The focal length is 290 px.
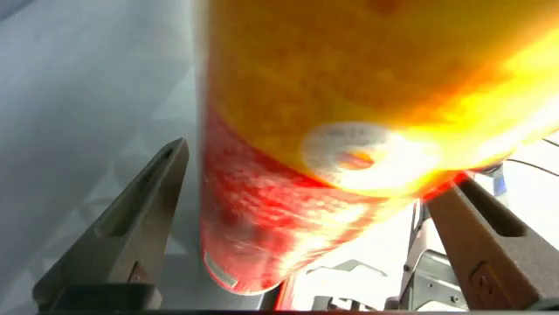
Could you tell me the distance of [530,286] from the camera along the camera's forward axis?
6.5 cm

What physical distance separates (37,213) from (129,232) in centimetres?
15.5

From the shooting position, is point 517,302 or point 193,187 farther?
point 193,187

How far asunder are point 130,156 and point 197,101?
0.072m

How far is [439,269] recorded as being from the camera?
0.410 metres

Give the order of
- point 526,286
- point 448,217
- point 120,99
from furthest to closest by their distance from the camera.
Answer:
point 120,99
point 448,217
point 526,286

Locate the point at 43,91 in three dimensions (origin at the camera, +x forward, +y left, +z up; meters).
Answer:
(0.222, 0.183, 0.057)

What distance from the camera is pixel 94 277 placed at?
2.51 inches

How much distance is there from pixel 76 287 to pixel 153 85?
21.7 cm

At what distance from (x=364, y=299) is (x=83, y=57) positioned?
0.983 meters

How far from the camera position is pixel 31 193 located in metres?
0.184

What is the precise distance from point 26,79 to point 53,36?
0.055 m

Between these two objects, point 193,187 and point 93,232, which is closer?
point 93,232

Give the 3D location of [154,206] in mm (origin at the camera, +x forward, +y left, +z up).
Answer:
(88, 38, -13)

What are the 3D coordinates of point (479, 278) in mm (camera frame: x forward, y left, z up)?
(82, -58, -33)

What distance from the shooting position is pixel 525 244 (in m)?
0.074

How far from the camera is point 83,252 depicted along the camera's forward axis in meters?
0.069

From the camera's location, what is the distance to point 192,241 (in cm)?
19.0

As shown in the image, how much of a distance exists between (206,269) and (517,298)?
0.158 m

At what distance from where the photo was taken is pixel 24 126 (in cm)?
20.5

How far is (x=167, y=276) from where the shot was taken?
17.7 centimetres

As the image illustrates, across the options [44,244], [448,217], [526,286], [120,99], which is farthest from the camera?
[120,99]

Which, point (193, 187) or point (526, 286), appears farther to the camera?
point (193, 187)
